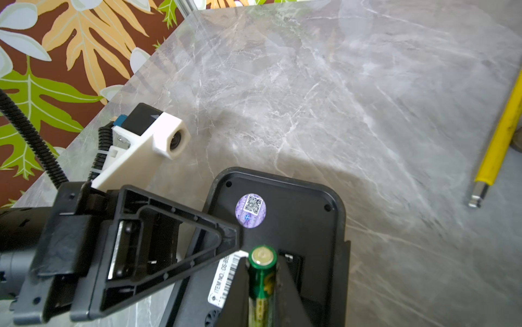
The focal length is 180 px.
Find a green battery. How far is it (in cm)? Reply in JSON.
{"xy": [261, 257], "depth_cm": 8.2}
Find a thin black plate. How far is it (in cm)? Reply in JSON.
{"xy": [301, 227], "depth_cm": 13.6}
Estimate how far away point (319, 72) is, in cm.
24.1
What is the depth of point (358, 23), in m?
0.26
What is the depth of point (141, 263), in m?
0.11
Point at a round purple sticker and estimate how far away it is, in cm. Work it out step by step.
Pixel: (251, 207)
Edges: (239, 199), (262, 221)
Size in pixels = sqrt((262 - 239)^2 + (221 - 199)^2) = 32 px
Actual size ≈ 2.6 cm
Distance from the camera = focal length * actual size / size in pixels = 180 * 2.6 / 32 = 14.6 cm
